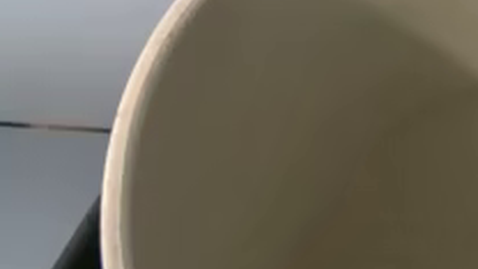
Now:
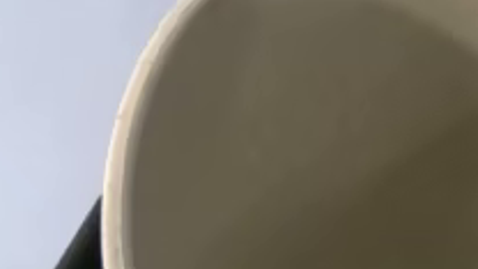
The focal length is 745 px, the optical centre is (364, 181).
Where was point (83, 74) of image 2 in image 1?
out of view
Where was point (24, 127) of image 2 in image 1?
out of view
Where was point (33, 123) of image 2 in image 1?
out of view
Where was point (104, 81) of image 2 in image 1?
out of view
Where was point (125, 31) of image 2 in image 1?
out of view
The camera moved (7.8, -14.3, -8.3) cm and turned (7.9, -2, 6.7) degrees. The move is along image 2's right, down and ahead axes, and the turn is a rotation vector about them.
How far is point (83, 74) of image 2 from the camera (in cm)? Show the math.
Match in image 1: out of view, so can't triangulate
Depth by eye: about 28.5 cm
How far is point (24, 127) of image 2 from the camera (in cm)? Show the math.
Match in image 1: out of view, so can't triangulate
Depth by eye: about 29.3 cm
